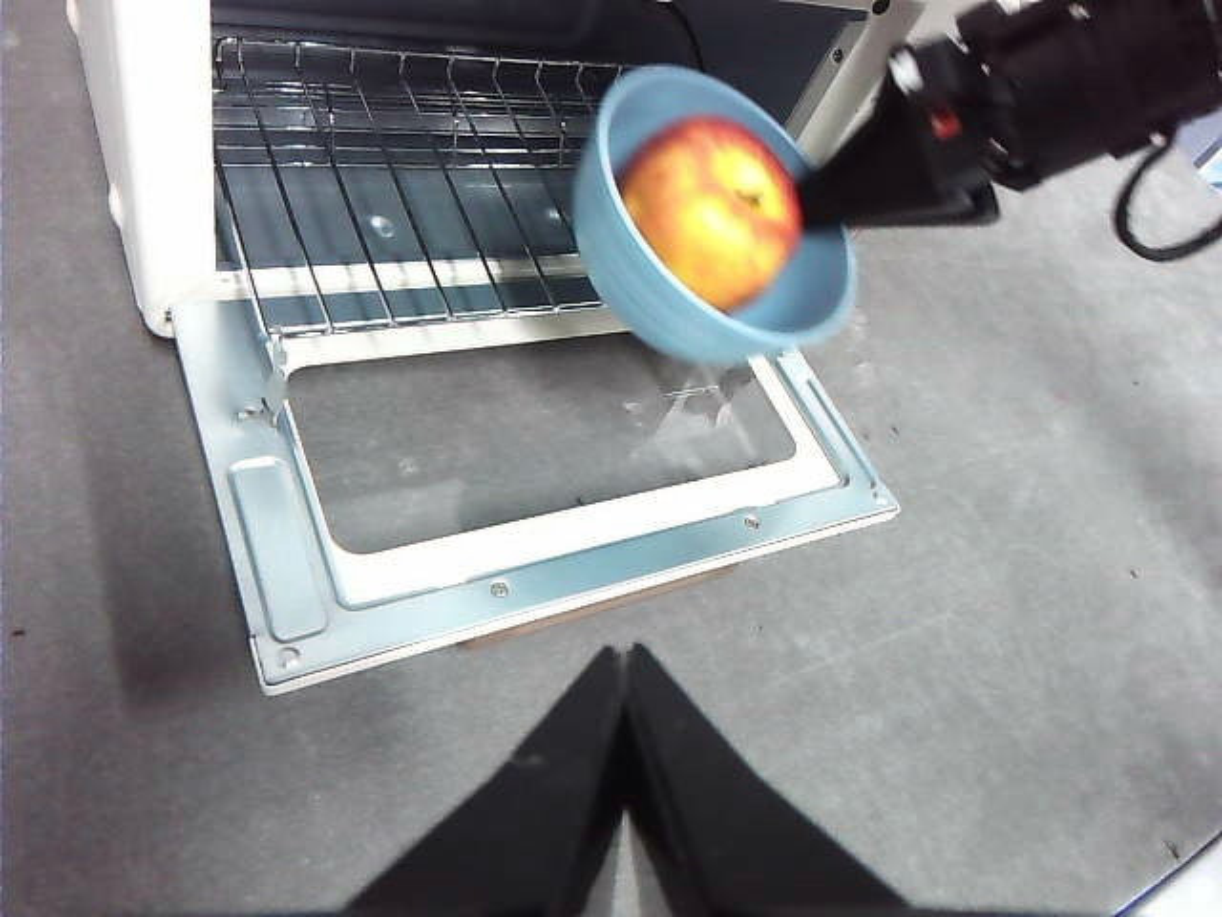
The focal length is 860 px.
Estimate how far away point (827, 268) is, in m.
0.39
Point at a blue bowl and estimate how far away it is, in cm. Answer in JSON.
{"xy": [804, 306], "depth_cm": 38.2}
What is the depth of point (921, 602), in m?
0.45
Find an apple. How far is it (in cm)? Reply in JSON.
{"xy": [711, 195], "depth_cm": 34.0}
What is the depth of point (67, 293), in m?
0.37
